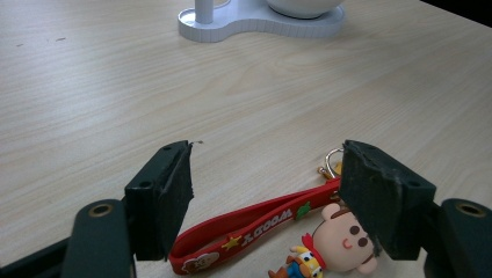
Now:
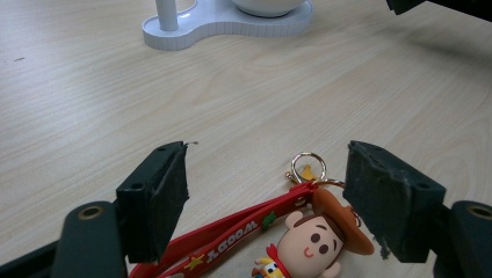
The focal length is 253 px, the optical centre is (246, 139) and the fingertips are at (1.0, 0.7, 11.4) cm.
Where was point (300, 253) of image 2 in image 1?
[338, 244]
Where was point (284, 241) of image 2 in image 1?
[321, 231]
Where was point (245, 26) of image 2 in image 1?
[278, 24]
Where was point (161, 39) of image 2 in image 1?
[196, 31]
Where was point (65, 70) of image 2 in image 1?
[103, 52]
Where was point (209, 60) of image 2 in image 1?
[241, 55]
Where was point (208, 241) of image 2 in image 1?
[243, 225]
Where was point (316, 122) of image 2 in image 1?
[348, 121]
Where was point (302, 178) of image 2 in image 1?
[335, 174]
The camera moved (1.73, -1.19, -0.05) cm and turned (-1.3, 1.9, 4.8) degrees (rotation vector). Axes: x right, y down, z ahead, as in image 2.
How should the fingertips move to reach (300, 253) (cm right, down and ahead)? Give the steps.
Same point in image 1: (338, 244)
Lens distortion: small
Corrected for the turn = (338, 244) rotated by (1.3, -1.9, -4.8) degrees = (336, 229)
Shift in x = 336 - 300 = 36 px
Pixels from centre = 336 - 246 = 90 px
Depth = (focal length × move right - pixels from centre × move ahead) / shift = (253 × 1.73 - 90 × (-0.05)) / 36 = (437.69 - (-4.5)) / 36 = 442.19 / 36 = 12.3 cm
Right of the camera = (x - centre x) × depth / focal length = (300 - 246) × 12.3 / 253 = 2.6 cm
Down from the camera = (y - centre y) × depth / focal length = (253 - 139) × 12.3 / 253 = 5.5 cm
From the fingertips = (right, down, depth) - fingertips = (2.6, 5.5, 12.3) - (1.0, 0.7, 11.4) = (1.6, 4.8, 0.9) cm
Would the fingertips close on that exact spot? no
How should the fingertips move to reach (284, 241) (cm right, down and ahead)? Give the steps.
Same point in image 1: (321, 231)
Lens distortion: small
Corrected for the turn = (321, 231) rotated by (1.3, -1.9, -4.8) degrees = (318, 218)
Shift in x = 318 - 284 = 34 px
Pixels from centre = 318 - 246 = 72 px
Depth = (focal length × move right - pixels from centre × move ahead) / shift = (253 × 1.73 - 72 × (-0.05)) / 34 = (437.69 - (-3.6)) / 34 = 441.29 / 34 = 13.0 cm
Right of the camera = (x - centre x) × depth / focal length = (284 - 246) × 13.0 / 253 = 2.0 cm
Down from the camera = (y - centre y) × depth / focal length = (241 - 139) × 13.0 / 253 = 5.2 cm
From the fingertips = (right, down, depth) - fingertips = (2.0, 5.2, 13.0) - (1.0, 0.7, 11.4) = (1.0, 4.5, 1.6) cm
Would the fingertips close on that exact spot? no
